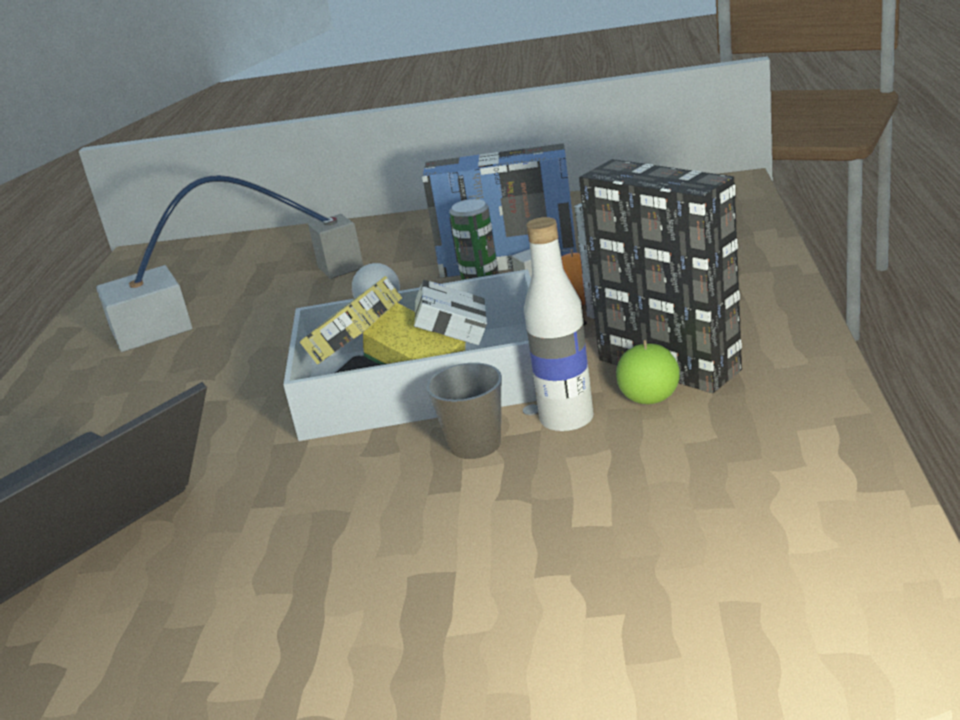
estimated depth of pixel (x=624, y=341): 4 ft
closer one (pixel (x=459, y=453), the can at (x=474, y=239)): pixel (x=459, y=453)
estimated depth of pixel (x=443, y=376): 4 ft
